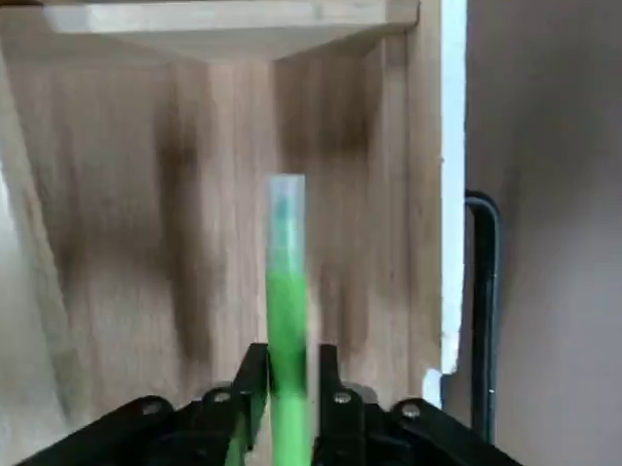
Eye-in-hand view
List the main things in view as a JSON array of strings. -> ["green pen-like object with a clear cap", "black gripper", "open wooden drawer", "black handle"]
How far from the spot at <555, 156> is the green stick at pixel <285, 294>? -> It's about 29.7cm.
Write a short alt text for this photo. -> Gripper holding a green pen-like object over an open drawer
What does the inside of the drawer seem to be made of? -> It seems to be made of wood or a wood-look board.
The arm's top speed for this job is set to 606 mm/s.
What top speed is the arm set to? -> 606 mm/s
Which one is closer to the lens, the spot at <315, 402> or the spot at <40, 255>, in this image? -> The spot at <40, 255> is closer to the camera.
